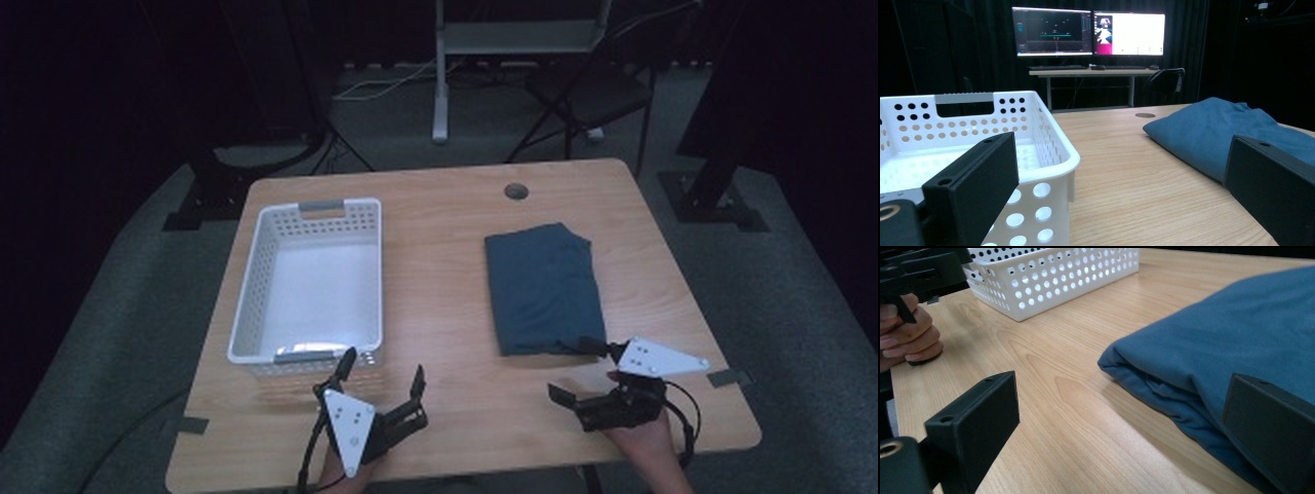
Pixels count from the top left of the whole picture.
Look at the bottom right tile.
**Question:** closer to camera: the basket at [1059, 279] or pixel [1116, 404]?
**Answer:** pixel [1116, 404]

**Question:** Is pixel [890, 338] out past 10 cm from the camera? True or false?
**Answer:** true

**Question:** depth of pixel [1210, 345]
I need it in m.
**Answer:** about 0.160 m

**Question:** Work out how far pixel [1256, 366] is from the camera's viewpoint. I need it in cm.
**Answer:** about 13.9 cm

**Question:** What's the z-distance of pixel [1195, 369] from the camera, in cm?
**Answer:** about 12.5 cm

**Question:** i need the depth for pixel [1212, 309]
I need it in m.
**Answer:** about 0.207 m

